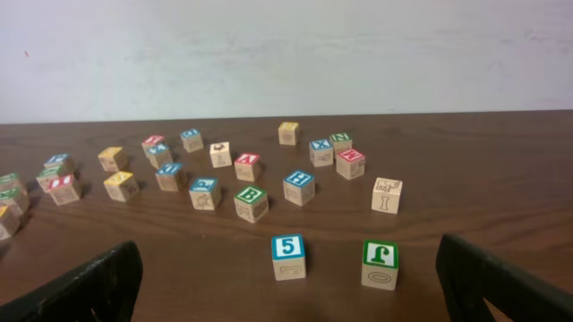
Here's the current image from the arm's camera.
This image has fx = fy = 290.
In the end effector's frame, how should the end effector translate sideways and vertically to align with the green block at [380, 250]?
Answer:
You'd move 8.8 cm to the right and 11.4 cm down.
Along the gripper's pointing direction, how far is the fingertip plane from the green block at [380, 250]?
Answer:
13.5 cm more.
